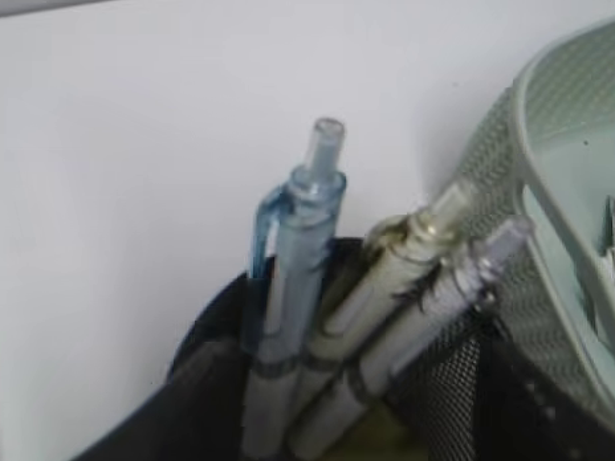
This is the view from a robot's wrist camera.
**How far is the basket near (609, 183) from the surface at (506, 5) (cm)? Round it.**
~10 centimetres

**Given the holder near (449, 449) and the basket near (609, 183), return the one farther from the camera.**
The basket

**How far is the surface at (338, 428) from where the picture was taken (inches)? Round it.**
~7 inches

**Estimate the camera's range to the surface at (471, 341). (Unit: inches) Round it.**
~6 inches

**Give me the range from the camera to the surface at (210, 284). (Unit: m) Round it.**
~0.24 metres

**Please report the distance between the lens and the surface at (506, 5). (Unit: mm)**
~310 millimetres

